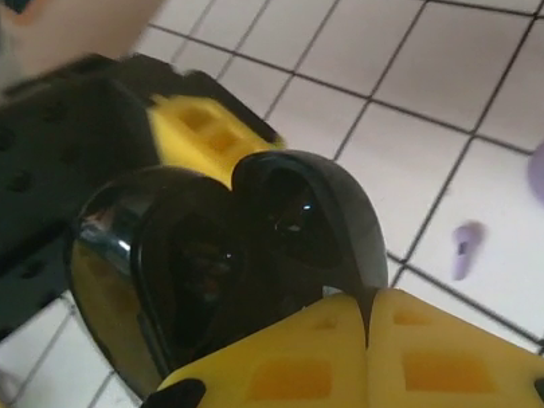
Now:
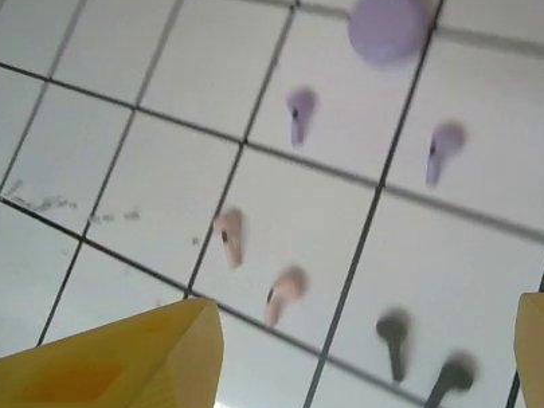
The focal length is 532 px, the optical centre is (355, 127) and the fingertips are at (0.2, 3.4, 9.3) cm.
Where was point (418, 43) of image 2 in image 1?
out of view
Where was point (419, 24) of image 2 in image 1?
out of view
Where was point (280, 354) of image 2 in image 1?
out of view
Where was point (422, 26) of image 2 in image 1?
out of view
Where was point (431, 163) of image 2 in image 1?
out of view
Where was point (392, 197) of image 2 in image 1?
out of view
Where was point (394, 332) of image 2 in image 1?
out of view
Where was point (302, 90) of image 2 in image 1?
[472, 225]
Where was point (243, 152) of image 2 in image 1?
[404, 273]
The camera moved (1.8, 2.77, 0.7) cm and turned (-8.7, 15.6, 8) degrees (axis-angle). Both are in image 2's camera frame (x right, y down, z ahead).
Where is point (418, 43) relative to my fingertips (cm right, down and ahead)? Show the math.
Match in image 1: out of view, so can't triangulate
Depth ~ 31.3 cm
Right of the camera = (x - centre x) * depth / focal length = (418 - 355) * 31.3 / 532 = 3.7 cm
Down from the camera = (y - centre y) * depth / focal length = (43 - 127) * 31.3 / 532 = -4.9 cm
From the fingertips = (right, down, depth) - fingertips = (3.7, -4.9, 31.3) - (0.2, 3.4, 9.3) = (3.5, -8.3, 22.0) cm
Between the fingers? no
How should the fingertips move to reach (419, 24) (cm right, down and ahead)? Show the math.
Match in image 1: out of view, so can't triangulate
Depth ~ 31.0 cm
Right of the camera = (x - centre x) * depth / focal length = (419 - 355) * 31.0 / 532 = 3.7 cm
Down from the camera = (y - centre y) * depth / focal length = (24 - 127) * 31.0 / 532 = -6.0 cm
From the fingertips = (right, down, depth) - fingertips = (3.7, -6.0, 31.0) - (0.2, 3.4, 9.3) = (3.5, -9.4, 21.7) cm
Between the fingers? no
